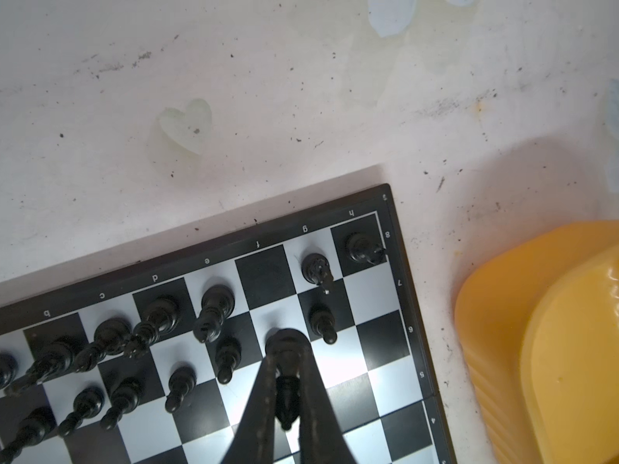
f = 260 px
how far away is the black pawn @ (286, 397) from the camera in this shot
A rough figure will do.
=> 8 cm.
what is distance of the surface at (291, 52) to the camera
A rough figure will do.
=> 17 cm.
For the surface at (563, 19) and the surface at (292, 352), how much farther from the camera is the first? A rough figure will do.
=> 11 cm.
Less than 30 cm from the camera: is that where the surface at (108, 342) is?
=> Yes.
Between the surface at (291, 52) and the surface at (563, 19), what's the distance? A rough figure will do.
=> 21 cm.
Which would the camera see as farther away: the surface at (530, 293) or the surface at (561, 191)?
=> The surface at (561, 191).
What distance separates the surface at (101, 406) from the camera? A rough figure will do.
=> 15 cm.
